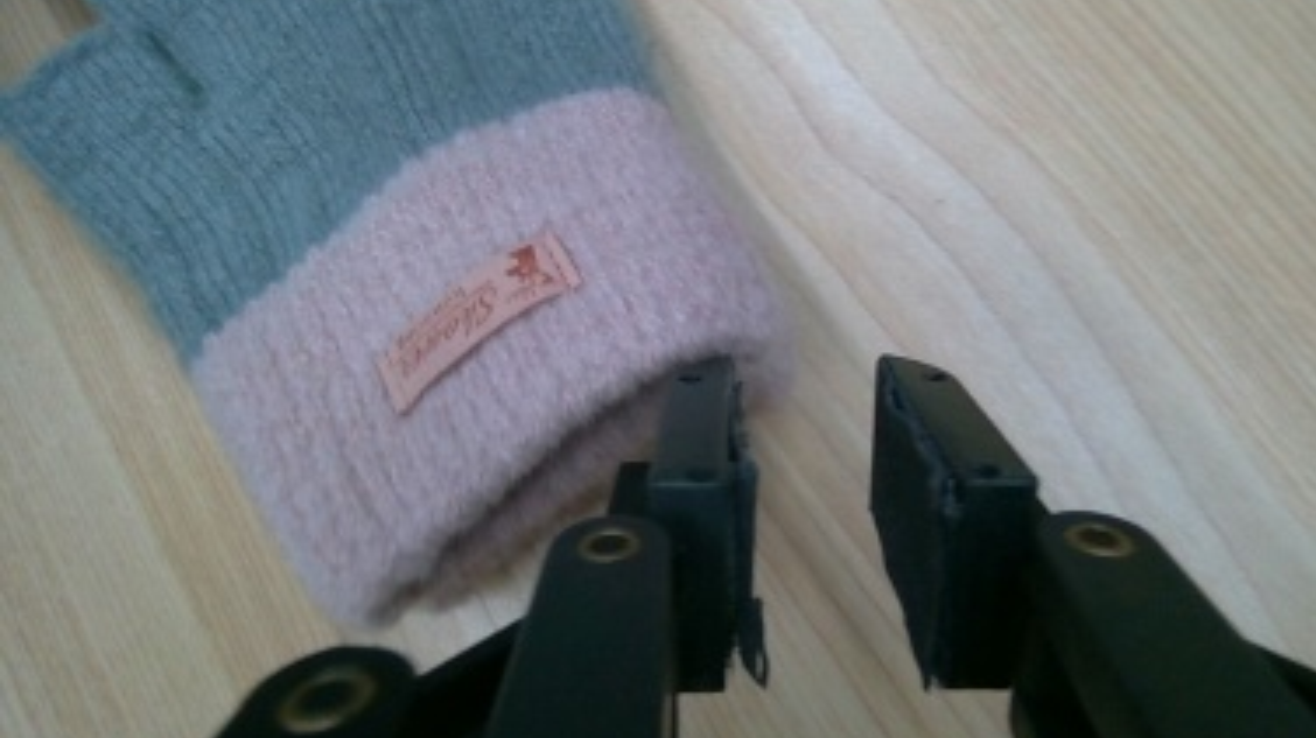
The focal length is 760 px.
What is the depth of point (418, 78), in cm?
14.0
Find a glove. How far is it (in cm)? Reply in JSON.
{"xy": [348, 131], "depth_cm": 13.8}
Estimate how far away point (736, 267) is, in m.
0.109
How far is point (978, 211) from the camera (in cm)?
14.8
